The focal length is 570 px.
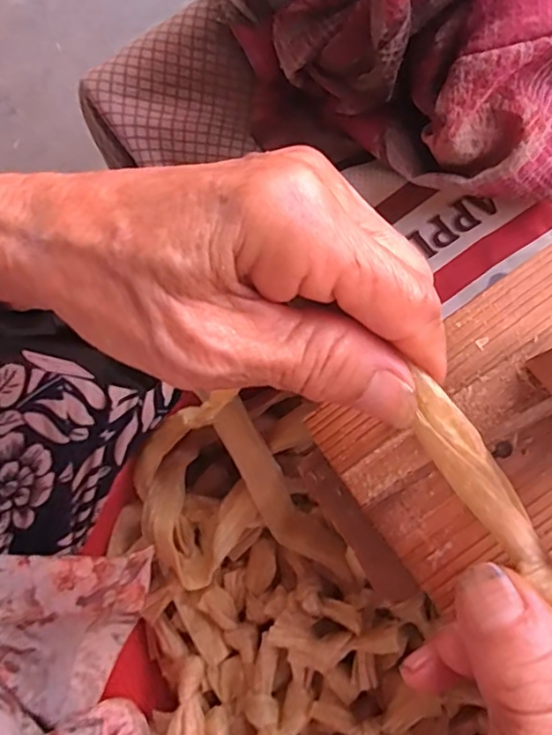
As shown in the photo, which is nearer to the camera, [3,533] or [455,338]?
[455,338]

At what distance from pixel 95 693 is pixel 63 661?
0.103 feet

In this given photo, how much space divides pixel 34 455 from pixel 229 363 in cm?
19.6

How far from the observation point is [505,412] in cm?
19.5

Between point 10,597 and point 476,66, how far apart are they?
0.318 meters

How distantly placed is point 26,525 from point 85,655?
0.311ft

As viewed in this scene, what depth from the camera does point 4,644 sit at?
12.93 inches

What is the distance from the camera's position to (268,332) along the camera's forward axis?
137mm

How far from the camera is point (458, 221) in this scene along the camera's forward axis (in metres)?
0.245

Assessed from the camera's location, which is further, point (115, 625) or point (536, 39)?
point (115, 625)

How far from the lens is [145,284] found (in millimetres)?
129

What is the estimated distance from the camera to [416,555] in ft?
0.654

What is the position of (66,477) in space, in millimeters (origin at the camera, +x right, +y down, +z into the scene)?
(-99, 50, 308)

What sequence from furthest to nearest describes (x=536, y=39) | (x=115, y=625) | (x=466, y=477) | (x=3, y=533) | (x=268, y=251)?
(x=115, y=625), (x=3, y=533), (x=536, y=39), (x=466, y=477), (x=268, y=251)

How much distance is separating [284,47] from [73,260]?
0.151 m

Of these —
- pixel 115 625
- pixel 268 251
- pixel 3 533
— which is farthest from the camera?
pixel 115 625

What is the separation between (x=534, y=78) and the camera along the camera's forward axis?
0.190 m

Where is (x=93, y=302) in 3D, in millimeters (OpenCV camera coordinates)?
(-40, -16, 135)

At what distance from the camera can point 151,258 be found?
126 mm

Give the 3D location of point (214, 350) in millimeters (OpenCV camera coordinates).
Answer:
(-13, -5, 131)

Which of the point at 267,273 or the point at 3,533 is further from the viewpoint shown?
the point at 3,533

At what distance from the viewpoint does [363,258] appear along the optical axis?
12.5cm
